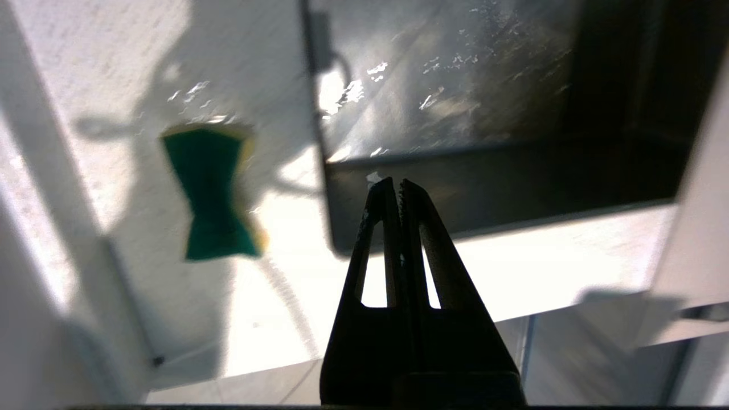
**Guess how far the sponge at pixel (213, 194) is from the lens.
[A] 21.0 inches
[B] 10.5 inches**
B

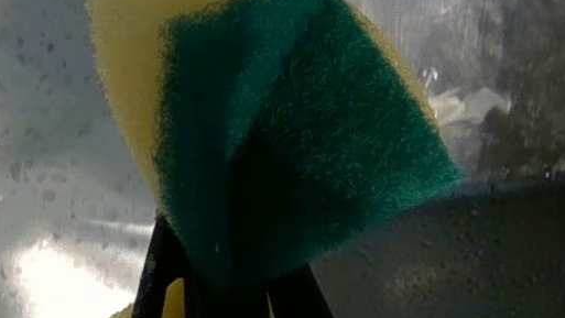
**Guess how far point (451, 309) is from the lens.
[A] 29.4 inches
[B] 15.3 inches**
B

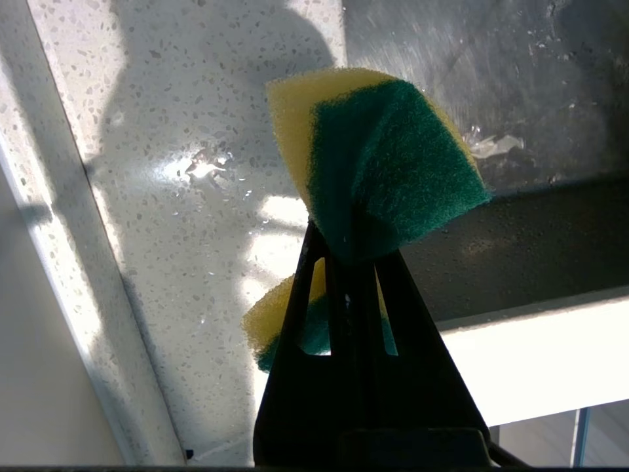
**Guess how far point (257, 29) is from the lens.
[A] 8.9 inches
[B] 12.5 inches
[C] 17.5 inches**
A

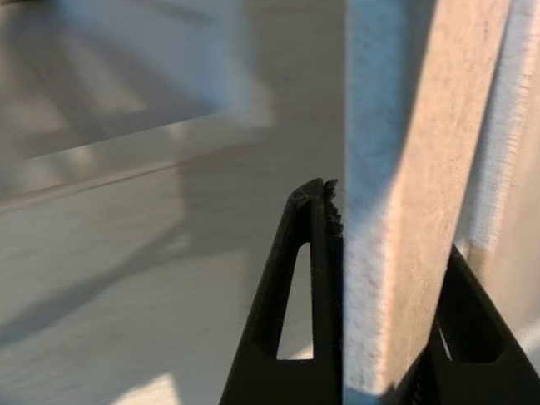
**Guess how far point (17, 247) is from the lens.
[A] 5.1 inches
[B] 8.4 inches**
B

